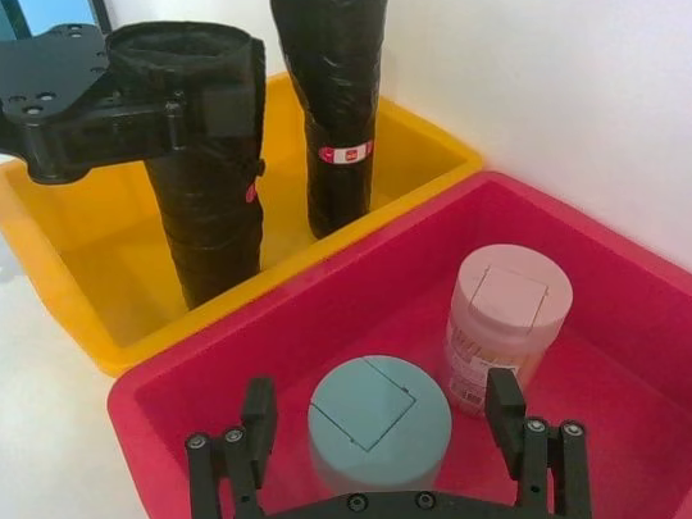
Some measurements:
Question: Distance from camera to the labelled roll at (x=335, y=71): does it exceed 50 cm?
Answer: no

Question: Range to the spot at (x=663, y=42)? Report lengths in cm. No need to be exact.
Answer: Somewhere near 22 cm.

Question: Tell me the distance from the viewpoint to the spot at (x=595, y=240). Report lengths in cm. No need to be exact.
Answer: About 26 cm.

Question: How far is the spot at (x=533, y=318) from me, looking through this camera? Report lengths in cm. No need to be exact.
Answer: The spot at (x=533, y=318) sits about 20 cm away.

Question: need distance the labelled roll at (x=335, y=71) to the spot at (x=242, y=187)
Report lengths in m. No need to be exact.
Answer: 0.07 m or so.

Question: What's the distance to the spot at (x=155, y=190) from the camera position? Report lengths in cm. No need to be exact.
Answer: About 23 cm.

